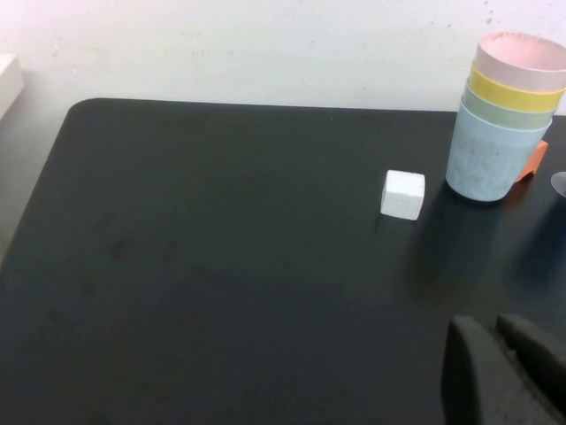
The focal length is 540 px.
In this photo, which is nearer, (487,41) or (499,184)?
(487,41)

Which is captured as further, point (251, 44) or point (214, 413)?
point (251, 44)

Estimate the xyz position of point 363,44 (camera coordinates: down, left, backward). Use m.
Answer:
(-0.193, -0.087, -0.601)

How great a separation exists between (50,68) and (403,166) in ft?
1.29

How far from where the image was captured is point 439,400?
34.2cm

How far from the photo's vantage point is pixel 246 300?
39.3 cm

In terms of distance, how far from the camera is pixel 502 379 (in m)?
0.09

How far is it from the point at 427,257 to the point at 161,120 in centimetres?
31.9

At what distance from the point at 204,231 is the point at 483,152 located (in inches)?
9.97

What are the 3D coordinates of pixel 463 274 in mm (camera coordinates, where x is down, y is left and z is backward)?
(45, -145, -436)

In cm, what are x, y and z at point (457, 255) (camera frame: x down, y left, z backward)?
(3.1, -14.5, -45.3)

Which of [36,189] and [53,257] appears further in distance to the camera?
[36,189]

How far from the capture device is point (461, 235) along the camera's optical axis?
0.47 m

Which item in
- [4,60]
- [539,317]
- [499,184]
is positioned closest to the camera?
[539,317]

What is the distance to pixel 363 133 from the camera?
0.60 meters

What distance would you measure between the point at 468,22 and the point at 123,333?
1.591 ft

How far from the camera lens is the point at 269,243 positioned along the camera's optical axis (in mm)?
445

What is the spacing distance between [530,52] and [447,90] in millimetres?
188

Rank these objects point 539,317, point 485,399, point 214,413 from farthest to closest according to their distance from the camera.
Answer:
point 539,317 → point 214,413 → point 485,399

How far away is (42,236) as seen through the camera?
0.43 m

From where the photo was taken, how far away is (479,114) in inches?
18.15

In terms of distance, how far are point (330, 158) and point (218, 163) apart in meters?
0.12

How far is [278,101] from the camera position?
0.64 meters
